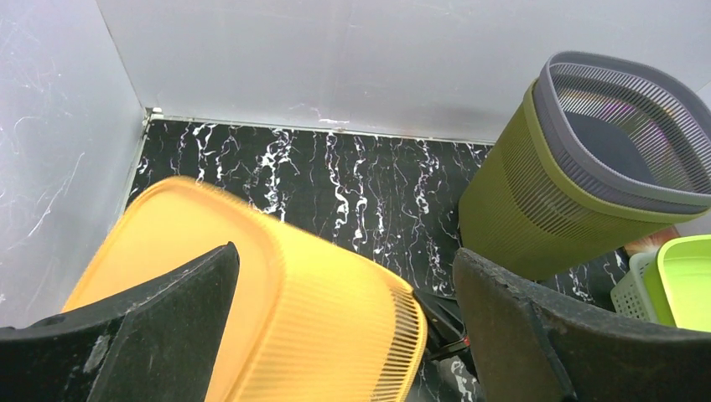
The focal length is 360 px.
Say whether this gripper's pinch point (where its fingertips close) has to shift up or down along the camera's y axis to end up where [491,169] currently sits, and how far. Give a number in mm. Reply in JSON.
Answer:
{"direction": "up", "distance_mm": 78}

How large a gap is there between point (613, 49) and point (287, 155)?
684 mm

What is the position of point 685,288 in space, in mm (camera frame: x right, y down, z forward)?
(588, 147, 626)

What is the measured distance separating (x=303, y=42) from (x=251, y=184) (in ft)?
0.93

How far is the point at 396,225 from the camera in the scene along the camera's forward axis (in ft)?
2.36

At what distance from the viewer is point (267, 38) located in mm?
652

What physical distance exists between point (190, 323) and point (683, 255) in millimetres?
809

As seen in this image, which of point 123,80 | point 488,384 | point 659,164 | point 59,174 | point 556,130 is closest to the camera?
point 488,384

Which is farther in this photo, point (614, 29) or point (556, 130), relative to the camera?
point (614, 29)

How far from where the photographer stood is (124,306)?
0.08 m

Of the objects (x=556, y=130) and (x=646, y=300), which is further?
(x=646, y=300)

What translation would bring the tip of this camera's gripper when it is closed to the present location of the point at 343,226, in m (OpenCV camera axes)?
(-0.009, 0.023, 0.548)

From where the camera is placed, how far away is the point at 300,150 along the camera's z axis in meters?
0.78

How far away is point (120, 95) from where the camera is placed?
2.168 feet

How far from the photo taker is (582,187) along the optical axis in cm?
43.7

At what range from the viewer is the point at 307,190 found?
0.72 metres

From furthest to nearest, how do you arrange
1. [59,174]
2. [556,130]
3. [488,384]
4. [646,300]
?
[646,300] → [59,174] → [556,130] → [488,384]

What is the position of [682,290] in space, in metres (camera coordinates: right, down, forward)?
(0.581, 0.150, 0.624)

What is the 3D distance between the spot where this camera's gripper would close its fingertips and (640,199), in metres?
0.44

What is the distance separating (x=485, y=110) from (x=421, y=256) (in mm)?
381

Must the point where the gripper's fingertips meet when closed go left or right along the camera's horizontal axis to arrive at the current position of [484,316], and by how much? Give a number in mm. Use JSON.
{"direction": "right", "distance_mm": 46}

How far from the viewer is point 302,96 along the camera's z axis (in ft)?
2.50

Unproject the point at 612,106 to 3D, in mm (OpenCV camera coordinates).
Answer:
(435, -162, 591)

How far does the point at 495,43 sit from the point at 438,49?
10.9 cm

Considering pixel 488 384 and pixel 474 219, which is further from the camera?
pixel 474 219

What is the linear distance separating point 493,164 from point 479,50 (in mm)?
245

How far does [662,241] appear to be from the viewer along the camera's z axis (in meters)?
0.80
